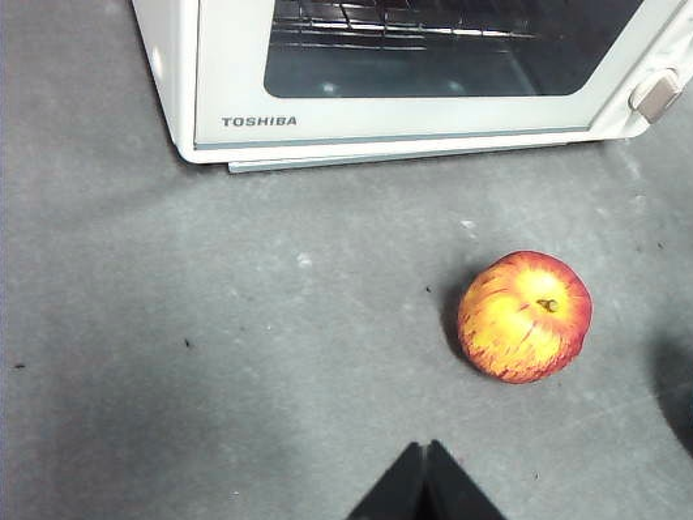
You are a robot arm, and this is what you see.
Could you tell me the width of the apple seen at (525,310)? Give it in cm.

7.9

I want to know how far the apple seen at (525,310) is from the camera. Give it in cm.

32.6

